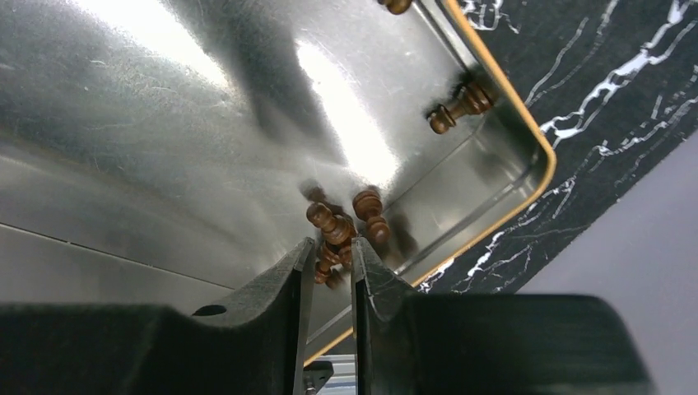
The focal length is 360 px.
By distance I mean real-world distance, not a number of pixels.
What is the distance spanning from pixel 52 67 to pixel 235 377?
4.91 inches

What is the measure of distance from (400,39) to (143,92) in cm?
10.1

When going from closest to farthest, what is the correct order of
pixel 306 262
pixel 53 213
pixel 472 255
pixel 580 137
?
pixel 306 262 < pixel 53 213 < pixel 580 137 < pixel 472 255

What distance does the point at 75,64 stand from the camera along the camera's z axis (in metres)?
0.119

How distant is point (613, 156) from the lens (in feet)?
0.792

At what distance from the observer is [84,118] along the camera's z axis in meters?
0.132

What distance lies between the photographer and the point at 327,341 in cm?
19.5

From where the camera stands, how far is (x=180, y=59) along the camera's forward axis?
5.03 inches

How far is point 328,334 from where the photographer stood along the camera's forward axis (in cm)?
19.9

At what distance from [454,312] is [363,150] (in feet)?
0.487

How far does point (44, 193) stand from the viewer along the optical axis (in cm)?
14.8

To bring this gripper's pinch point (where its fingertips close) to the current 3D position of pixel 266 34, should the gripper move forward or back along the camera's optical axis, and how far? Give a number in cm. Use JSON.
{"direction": "back", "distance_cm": 2.0}

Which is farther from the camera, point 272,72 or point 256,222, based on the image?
point 256,222

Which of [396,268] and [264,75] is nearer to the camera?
[264,75]

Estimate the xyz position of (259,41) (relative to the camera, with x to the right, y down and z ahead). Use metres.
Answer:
(-0.033, -0.059, 0.131)

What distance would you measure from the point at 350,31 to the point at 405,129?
0.056m

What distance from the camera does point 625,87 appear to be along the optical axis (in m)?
0.201

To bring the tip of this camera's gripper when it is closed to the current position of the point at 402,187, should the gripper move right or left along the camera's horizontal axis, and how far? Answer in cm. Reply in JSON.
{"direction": "right", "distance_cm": 3.7}

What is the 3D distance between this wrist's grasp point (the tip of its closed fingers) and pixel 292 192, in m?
0.046

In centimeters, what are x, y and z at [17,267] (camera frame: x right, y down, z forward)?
(-16.3, 3.2, 17.4)

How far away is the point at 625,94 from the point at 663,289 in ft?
0.638

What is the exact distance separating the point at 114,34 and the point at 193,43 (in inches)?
0.96

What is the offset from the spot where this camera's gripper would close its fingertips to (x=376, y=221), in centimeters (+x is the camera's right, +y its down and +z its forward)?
(2.2, -0.7, 3.6)

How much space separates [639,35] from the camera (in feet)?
0.589

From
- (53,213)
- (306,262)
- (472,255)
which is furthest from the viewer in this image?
(472,255)

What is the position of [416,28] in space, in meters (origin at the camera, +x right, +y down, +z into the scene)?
(0.027, -0.069, 0.143)
